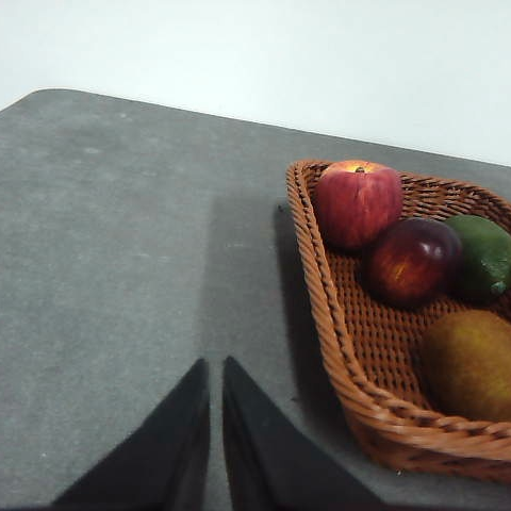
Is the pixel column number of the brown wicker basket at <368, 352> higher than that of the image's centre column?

yes

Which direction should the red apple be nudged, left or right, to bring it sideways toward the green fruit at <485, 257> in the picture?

right

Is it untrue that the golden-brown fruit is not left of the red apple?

no

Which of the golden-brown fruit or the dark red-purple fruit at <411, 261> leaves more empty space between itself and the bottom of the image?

the dark red-purple fruit

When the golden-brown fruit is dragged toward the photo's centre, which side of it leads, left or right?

left

